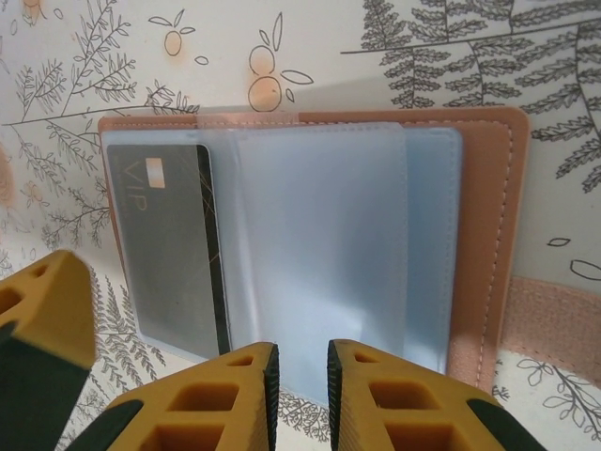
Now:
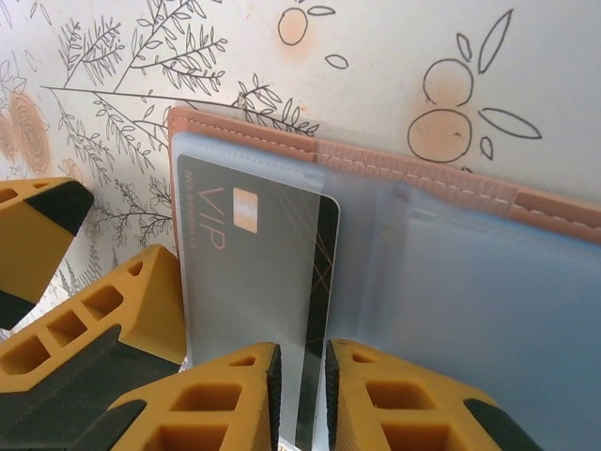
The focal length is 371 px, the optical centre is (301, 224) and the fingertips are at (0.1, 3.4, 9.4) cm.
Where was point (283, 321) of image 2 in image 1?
[192, 250]
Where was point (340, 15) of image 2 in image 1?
[198, 31]
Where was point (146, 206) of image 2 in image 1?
[94, 203]
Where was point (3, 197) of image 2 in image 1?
out of view
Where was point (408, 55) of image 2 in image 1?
[238, 48]
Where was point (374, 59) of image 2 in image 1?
[221, 54]
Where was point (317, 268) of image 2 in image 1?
[205, 198]
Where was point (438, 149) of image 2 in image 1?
[266, 103]
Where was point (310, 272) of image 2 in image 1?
[201, 203]
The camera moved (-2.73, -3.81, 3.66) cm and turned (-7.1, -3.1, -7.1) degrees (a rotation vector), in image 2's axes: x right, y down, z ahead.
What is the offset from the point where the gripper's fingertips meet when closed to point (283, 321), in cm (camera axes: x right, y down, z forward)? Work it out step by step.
In image 1: (192, 250)
Lens distortion: small
Corrected for the turn = (192, 250) rotated by (7.1, 3.1, 7.1) degrees = (214, 192)
Shift in y = 192 - 321 = -129 px
Pixels from centre = 192 - 224 = -32 px
Depth = (focal length × move down - pixels from centre × move ahead) / shift = (371 × (-3.81) - (-32) × 3.66) / (-129) = (-1413.51 - (-117.12)) / (-129) = -1296.39 / (-129) = 10.0 cm
Right of the camera = (x - centre x) × depth / focal length = (283 - 301) × 10.0 / 371 = -0.5 cm
Down from the camera = (y - centre y) × depth / focal length = (321 - 224) × 10.0 / 371 = 2.6 cm
From the fingertips = (right, down, depth) - fingertips = (-0.5, 2.6, 10.0) - (0.1, 3.4, 9.4) = (-0.6, -0.8, 0.6) cm
Between the fingers? maybe
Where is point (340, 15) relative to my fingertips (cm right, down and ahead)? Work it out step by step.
In image 1: (198, 31)
Lens distortion: small
Corrected for the turn = (198, 31) rotated by (7.1, 3.1, 7.1) degrees = (241, -40)
Shift in x = 241 - 340 = -99 px
Pixels from centre = 241 - 301 = -60 px
Depth = (focal length × move right - pixels from centre × move ahead) / shift = (371 × (-2.73) - (-60) × 3.66) / (-99) = (-1012.83 - (-219.6)) / (-99) = -793.23 / (-99) = 8.0 cm
Right of the camera = (x - centre x) × depth / focal length = (340 - 301) × 8.0 / 371 = 0.8 cm
Down from the camera = (y - centre y) × depth / focal length = (15 - 224) × 8.0 / 371 = -4.5 cm
From the fingertips = (right, down, depth) - fingertips = (0.8, -4.5, 8.0) - (0.1, 3.4, 9.4) = (0.7, -7.9, -1.4) cm
Between the fingers? no
